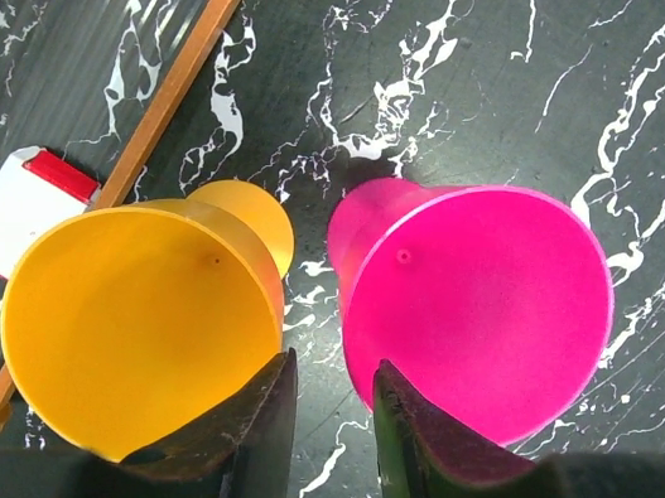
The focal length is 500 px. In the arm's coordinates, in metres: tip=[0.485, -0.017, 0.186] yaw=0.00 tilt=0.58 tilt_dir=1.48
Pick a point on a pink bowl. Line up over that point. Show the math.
Pink bowl: pixel (476, 286)
Where the gripper would land: (322, 260)
Offset right in the image ≈ 0.060 m
Offset up in the image ≈ 0.011 m, after correcting for the viewing angle (in raw pixels, the point is below the landing spot)
Image right, in the arm's axes = (cos(yaw), sin(yaw)) = (cos(0.00), sin(0.00)) = (1.000, 0.000)
Image up, in the arm's axes = (-sin(yaw), cos(yaw)) = (0.000, 1.000)
Move = offset right × image right + offset up × image up = 0.060 × (1.000, 0.000) + 0.011 × (0.000, 1.000) = (0.060, 0.011) m
New position = tip + move = (0.485, -0.017) + (0.060, 0.011) = (0.545, -0.006) m
Length of the move = √(0.060² + 0.011²) = 0.061 m
Lined up to begin with (within 0.02 m)? 0.061 ≥ 0.02, so no
